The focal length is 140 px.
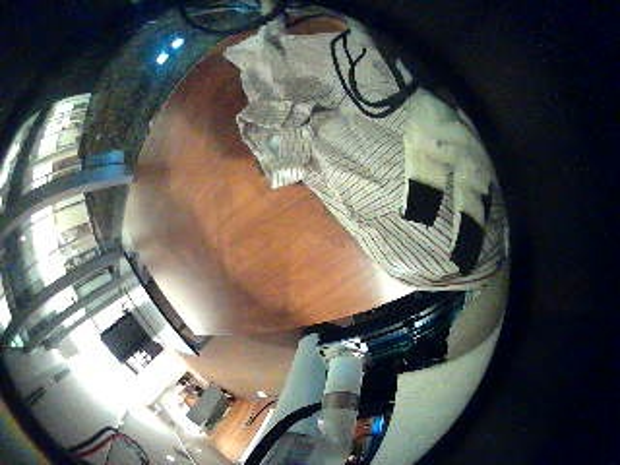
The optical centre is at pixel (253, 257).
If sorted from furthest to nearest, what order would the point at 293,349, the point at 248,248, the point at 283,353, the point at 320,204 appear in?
1. the point at 283,353
2. the point at 293,349
3. the point at 248,248
4. the point at 320,204

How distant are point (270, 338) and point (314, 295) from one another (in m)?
1.55

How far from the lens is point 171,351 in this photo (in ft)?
15.28

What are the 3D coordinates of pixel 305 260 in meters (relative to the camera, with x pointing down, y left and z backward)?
(0.004, -0.084, -0.222)

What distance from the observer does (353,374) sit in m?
0.24

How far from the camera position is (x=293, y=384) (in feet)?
2.46

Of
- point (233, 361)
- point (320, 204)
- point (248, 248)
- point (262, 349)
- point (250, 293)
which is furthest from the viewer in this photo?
point (233, 361)

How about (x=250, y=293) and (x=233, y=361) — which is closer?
(x=250, y=293)

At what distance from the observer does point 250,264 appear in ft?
0.90

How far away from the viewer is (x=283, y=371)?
1748 mm

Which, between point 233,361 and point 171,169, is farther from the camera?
point 233,361

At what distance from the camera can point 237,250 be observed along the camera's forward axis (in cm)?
27.5

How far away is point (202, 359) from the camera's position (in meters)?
3.11

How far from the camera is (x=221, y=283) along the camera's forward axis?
0.34 meters

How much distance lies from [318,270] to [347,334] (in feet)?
0.82

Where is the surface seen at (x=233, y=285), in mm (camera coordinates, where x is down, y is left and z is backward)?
(63, 42, -319)

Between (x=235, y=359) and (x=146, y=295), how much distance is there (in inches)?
84.87

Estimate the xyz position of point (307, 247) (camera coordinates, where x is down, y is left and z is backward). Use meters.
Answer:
(-0.016, -0.083, -0.212)

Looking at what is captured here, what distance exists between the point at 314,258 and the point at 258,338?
1709mm

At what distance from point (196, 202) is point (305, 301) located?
28.5cm

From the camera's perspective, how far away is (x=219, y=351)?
7.699 feet

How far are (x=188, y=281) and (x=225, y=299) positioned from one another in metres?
0.13

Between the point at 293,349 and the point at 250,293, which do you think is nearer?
the point at 250,293
